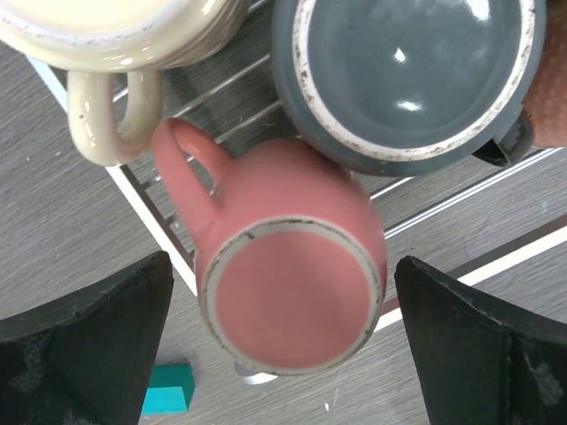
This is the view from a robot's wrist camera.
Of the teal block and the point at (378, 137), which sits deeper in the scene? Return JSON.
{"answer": "teal block"}
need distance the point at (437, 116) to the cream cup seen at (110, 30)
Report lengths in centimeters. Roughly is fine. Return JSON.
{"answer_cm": 10}
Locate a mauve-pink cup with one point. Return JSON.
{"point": [291, 287]}
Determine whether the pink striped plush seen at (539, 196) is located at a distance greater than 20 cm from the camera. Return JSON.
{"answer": null}
